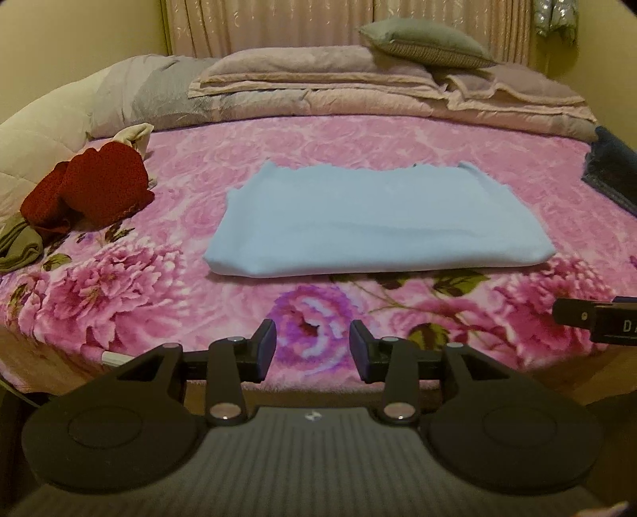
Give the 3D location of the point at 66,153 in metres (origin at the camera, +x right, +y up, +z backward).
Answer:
(-0.879, 0.360, -0.741)

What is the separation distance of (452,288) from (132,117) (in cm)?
101.6

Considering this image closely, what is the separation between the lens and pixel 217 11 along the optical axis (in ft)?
4.483

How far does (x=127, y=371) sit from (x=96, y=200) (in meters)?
0.509

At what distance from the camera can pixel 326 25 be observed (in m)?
1.455

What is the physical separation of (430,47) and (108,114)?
1079 millimetres

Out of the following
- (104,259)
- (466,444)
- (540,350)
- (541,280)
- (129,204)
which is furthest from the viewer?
(129,204)

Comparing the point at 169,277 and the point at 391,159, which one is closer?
the point at 169,277

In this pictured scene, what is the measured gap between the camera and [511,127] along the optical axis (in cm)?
73.4

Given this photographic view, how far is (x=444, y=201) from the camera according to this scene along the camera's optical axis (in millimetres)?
431

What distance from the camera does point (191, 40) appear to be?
1.517 meters

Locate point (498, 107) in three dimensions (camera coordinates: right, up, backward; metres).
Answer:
(0.577, 0.451, -0.695)

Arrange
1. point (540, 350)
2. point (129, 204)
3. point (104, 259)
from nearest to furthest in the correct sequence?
point (540, 350) < point (104, 259) < point (129, 204)

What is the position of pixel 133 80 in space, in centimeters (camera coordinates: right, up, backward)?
(-65.2, 63.3, -79.6)

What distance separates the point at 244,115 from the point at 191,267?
591mm

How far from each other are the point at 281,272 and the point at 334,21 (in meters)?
1.852

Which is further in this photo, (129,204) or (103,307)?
(129,204)

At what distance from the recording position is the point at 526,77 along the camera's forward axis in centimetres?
70.5

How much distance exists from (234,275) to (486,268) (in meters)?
0.312

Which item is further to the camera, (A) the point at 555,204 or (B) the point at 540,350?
(A) the point at 555,204

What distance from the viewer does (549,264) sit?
1.066ft

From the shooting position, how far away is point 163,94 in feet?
2.484

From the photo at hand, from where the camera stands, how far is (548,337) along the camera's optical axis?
0.245 meters
